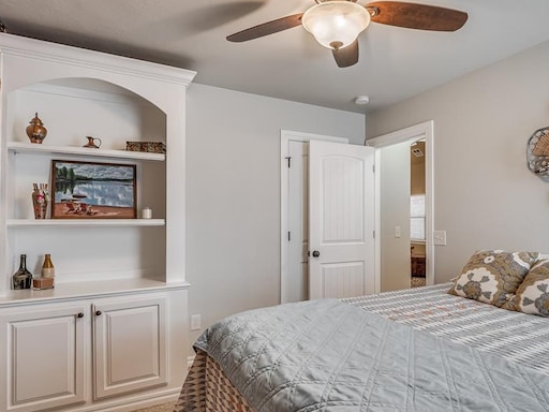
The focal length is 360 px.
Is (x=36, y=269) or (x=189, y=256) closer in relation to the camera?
(x=36, y=269)

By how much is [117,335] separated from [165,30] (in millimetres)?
1963

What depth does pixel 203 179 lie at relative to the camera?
3.14 m

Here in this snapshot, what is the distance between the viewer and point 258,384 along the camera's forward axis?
1.23 m

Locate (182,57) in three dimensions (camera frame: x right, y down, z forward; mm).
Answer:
(-661, -1075, 2632)

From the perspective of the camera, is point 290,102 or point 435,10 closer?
point 435,10

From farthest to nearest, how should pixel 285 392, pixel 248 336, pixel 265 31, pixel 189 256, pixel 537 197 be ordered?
pixel 189 256 → pixel 537 197 → pixel 265 31 → pixel 248 336 → pixel 285 392

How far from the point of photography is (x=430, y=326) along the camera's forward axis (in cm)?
159

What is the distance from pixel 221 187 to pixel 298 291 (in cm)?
128

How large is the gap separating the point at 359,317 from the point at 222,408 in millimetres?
741

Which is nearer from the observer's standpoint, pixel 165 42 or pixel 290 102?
pixel 165 42

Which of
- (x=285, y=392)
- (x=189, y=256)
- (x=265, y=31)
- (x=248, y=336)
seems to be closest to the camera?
(x=285, y=392)

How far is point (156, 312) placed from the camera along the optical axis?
2.46 m

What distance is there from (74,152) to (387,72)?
236cm

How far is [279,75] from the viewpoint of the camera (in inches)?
116

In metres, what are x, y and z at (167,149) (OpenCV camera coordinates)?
(-0.77, -0.41, 2.62)

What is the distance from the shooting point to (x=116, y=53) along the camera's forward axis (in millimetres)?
2586

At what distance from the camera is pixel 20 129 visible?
259 cm

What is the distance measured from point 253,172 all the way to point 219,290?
3.67ft

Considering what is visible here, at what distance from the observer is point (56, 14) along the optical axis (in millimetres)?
2097

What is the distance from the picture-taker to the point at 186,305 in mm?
2563

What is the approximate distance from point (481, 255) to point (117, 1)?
266 centimetres

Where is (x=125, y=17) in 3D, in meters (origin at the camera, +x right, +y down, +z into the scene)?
(-0.86, -1.10, 2.13)
